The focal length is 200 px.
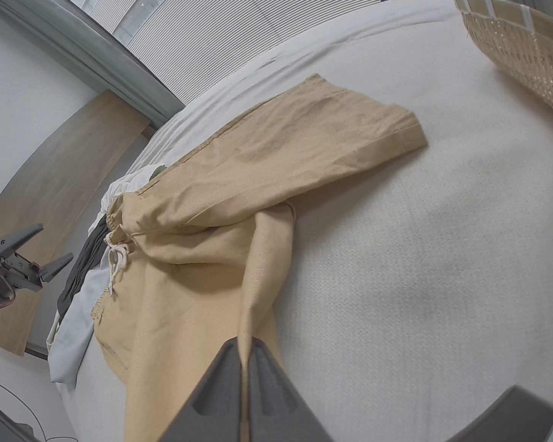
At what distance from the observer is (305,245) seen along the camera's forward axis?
0.129 metres

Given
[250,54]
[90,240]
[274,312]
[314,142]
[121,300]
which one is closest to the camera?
[274,312]

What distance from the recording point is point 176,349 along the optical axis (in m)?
0.111

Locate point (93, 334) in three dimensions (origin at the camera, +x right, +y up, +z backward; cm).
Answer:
(-31.5, -19.7, -21.8)

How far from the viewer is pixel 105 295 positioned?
9.13 inches

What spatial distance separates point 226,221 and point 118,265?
0.263m

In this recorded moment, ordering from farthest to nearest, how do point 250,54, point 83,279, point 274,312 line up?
point 250,54, point 83,279, point 274,312

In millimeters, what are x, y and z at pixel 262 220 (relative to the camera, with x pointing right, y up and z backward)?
(-8, 0, -109)

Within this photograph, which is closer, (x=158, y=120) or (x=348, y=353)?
(x=348, y=353)

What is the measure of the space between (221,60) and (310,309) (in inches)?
51.32

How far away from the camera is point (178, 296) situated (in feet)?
0.457

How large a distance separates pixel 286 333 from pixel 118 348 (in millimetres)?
215

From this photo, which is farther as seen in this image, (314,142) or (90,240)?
(90,240)

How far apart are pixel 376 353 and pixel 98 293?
1.395 feet

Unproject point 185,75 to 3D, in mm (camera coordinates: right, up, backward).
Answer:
(-519, 907, -971)

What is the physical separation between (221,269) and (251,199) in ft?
0.195

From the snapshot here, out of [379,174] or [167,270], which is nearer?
[379,174]

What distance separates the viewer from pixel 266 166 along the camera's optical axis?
0.166 m

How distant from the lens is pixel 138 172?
46.1 cm

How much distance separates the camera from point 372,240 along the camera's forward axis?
108mm

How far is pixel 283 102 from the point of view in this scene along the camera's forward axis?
26.7 centimetres

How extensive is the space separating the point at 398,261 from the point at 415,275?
1.2 cm

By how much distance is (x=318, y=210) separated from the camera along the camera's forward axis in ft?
0.456
